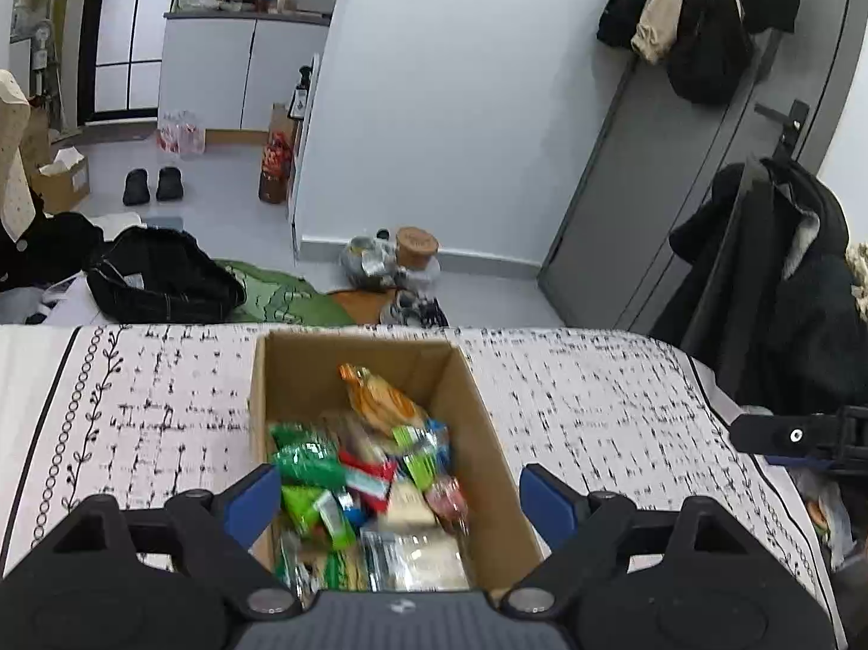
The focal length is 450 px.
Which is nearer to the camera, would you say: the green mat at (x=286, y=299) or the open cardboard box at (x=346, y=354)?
The open cardboard box sits closer.
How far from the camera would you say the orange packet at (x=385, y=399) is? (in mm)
Estimated at 332 millimeters.
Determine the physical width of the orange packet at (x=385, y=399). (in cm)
roughly 3.7 centimeters
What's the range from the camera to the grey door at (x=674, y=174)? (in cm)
Approximately 101.4 centimeters.
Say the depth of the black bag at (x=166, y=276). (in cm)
91.5 centimeters.
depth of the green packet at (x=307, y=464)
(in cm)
Somewhere near 27.2 centimeters.
